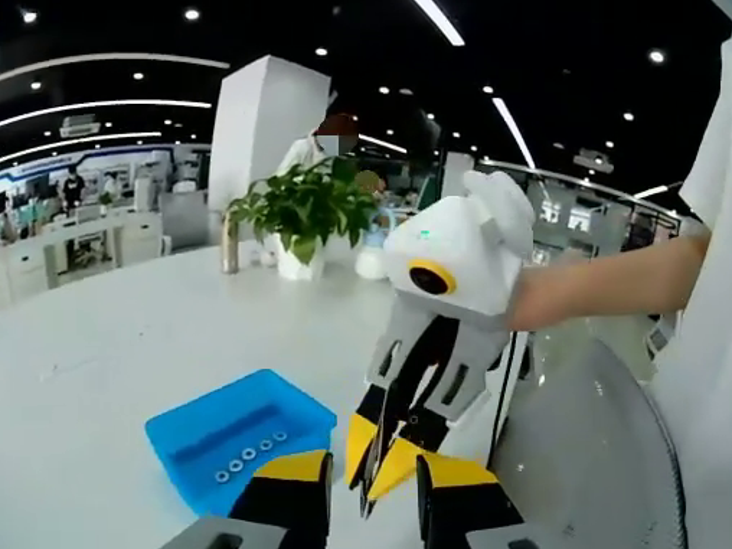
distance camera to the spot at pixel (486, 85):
292.1 centimeters
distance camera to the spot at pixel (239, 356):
44.4 centimeters
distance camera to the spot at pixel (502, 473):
26.2 centimeters
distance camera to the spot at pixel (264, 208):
71.5 centimeters
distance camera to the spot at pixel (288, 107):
275.4 centimeters
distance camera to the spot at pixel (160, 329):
48.6 centimeters
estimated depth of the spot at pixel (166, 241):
184.0 centimeters
